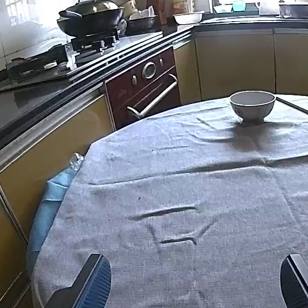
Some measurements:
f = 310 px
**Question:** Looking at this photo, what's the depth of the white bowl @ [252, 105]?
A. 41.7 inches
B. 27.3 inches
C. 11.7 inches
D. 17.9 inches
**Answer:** B.

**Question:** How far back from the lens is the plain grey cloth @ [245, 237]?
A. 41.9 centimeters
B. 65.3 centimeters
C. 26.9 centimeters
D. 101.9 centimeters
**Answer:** A.

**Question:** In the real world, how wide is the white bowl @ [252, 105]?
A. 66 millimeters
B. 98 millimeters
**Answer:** B.

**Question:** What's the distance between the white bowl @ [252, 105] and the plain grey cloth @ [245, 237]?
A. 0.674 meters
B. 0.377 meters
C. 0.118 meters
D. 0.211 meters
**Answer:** B.

